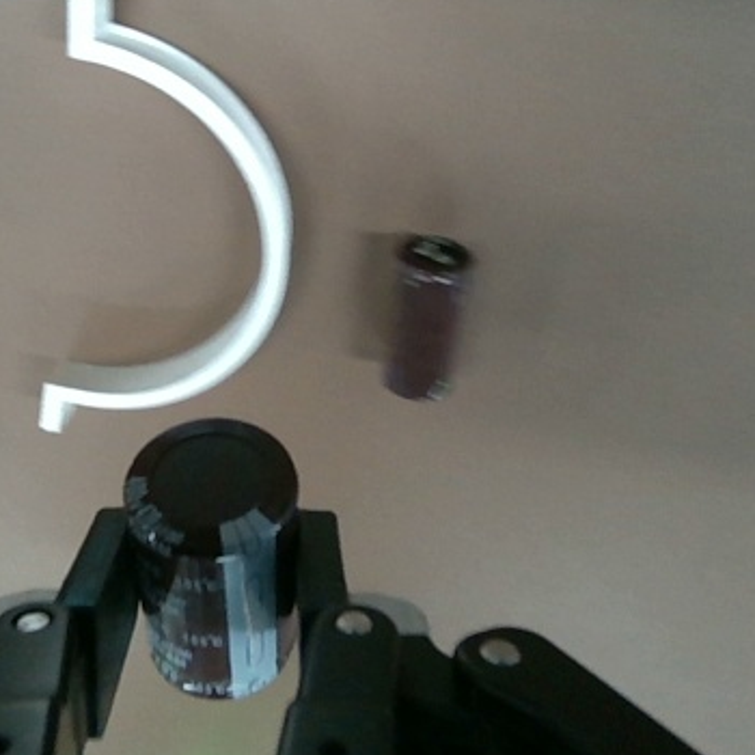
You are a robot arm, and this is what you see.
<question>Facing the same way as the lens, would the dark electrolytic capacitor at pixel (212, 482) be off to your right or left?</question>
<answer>left</answer>
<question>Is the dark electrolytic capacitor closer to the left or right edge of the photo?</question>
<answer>left</answer>
